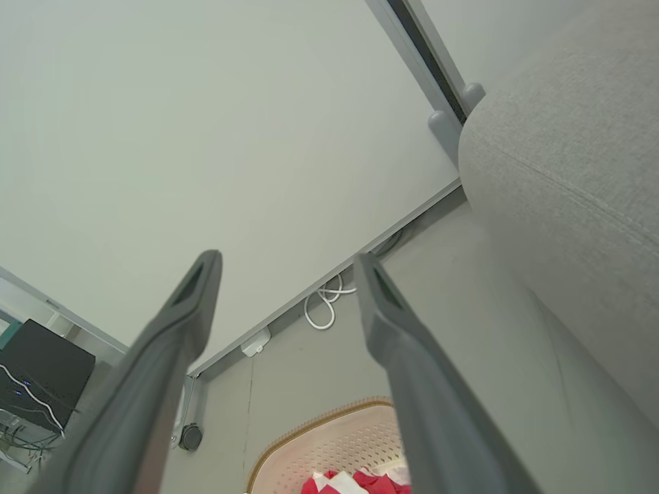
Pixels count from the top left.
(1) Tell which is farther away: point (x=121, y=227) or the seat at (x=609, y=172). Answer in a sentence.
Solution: Comparing the seat at (x=609, y=172) and point (x=121, y=227), the more distant object is point (x=121, y=227).
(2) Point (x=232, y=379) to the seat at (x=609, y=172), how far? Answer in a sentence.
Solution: The actual distance between point (x=232, y=379) and the seat at (x=609, y=172) is close to 95.6 cm.
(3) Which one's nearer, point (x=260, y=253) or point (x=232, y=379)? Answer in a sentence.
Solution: Comparing point (x=260, y=253) with point (x=232, y=379), the nearer to the camera is point (x=260, y=253).
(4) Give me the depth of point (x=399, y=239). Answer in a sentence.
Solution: Point (x=399, y=239) lies at roughly 89.6 cm from the camera.
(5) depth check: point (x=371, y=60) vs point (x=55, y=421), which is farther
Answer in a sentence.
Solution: Seen from the camera, of point (x=371, y=60) and point (x=55, y=421) the further one is point (x=55, y=421).
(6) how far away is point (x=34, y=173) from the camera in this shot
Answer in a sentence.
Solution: Measured from the camera, point (x=34, y=173) is 60.2 cm away.
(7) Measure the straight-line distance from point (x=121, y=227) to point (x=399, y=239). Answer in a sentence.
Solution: Point (x=121, y=227) and point (x=399, y=239) sit about 66.9 cm from each other.
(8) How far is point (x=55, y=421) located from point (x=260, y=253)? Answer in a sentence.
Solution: Point (x=55, y=421) and point (x=260, y=253) are 148.9 cm apart.
